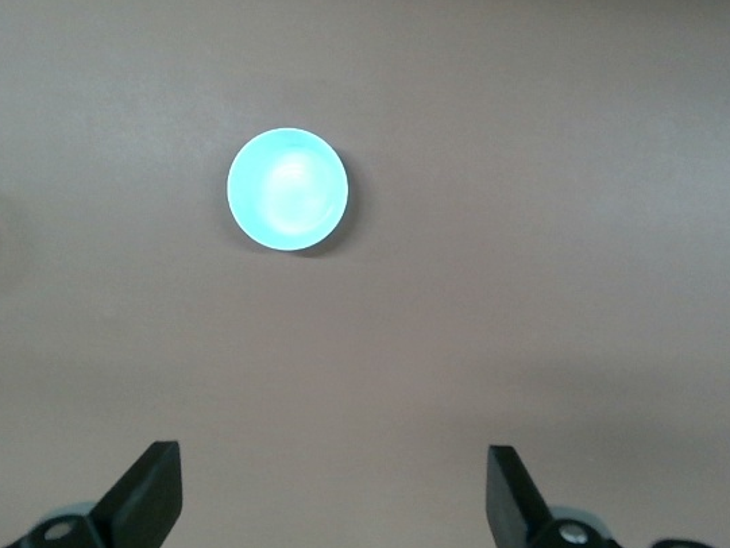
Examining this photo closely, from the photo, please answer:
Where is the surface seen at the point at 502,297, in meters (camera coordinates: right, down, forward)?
(0.148, 0.025, 0.560)

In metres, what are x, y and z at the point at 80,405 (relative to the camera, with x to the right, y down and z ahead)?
(-0.321, 0.148, 0.591)

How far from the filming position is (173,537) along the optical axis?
598mm

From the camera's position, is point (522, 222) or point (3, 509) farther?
point (3, 509)

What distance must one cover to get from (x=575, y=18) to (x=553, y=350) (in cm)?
34.9

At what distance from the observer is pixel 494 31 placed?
1.754 ft

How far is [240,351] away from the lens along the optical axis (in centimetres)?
57.8

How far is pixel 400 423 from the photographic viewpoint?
57.7 centimetres

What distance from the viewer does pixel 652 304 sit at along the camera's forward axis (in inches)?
21.80

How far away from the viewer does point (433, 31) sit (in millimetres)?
537

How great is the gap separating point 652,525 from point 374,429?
0.327m

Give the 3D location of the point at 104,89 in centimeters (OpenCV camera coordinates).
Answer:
(-27.9, -19.8, 55.8)

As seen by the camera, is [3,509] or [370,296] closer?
[370,296]

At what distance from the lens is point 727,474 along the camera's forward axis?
0.566 meters

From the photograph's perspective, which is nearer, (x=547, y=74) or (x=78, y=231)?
(x=547, y=74)

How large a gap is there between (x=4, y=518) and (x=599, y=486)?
0.678 m

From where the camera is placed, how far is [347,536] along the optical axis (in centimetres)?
59.1

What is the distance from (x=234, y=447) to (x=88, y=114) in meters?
0.398

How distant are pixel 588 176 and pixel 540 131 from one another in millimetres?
70

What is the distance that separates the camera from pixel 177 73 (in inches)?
21.78

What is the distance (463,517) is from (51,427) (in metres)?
0.476
